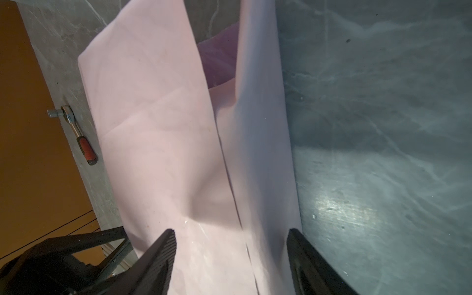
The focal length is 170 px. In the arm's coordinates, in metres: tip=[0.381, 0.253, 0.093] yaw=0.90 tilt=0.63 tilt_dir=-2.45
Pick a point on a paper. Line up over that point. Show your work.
Paper: at (177, 145)
Where the gripper would land: (228, 237)
Error right in the picture ≈ -0.030 m
Error up in the picture ≈ 0.048 m
Picture right, in the arm's axes = (cos(yaw), sin(yaw)) = (cos(0.90), sin(0.90)) = (0.622, 0.783)
Picture up, in the arm's axes = (-sin(yaw), cos(yaw)) = (-0.783, 0.622)
Move = error right × picture right + error up × picture up = -0.030 × (0.622, 0.783) + 0.048 × (-0.783, 0.622) = (-0.056, 0.006) m
Target = tip + move = (0.381, 0.253) + (-0.056, 0.006) = (0.325, 0.259) m
Distance to move = √((-0.056)² + 0.006²) = 0.056 m
Lined up already (within 0.02 m)? 0.056 ≥ 0.02, so no
